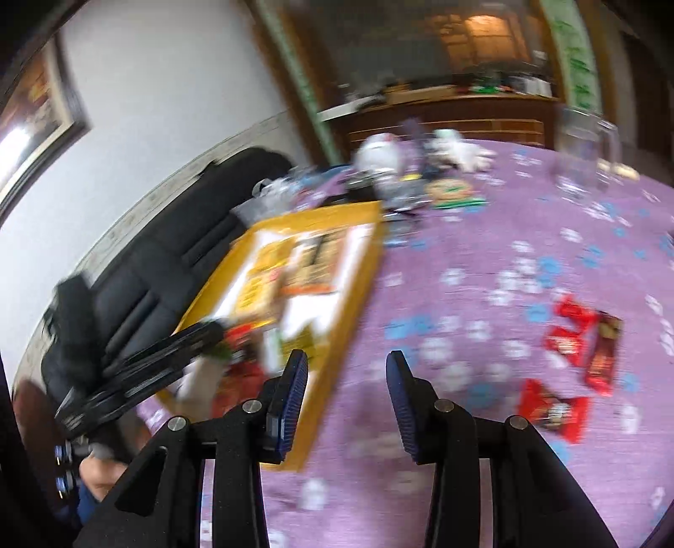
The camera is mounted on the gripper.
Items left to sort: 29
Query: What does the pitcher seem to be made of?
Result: Clear glass or plastic
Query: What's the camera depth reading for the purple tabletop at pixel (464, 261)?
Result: Around 10.2 in
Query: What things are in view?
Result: There is a table with a floral cover, a yellow-edged box of packages, red wrapped items, a clear pitcher, a black chair, a framed picture and black grippers.
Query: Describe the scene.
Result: A table with a purple floral cover holds a yellow-edged box of packaged items and a few red wrapped items. Black gripper fingers reach in from the bottom, and another dark gripper-like device is held by a hand on the left. Behind the table are a black padded chair, a framed picture and a wooden cabinet.
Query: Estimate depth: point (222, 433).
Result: Around 2.4 in
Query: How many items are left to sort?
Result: There are 29 items left to sort.
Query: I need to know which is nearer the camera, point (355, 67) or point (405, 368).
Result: Point (405, 368)
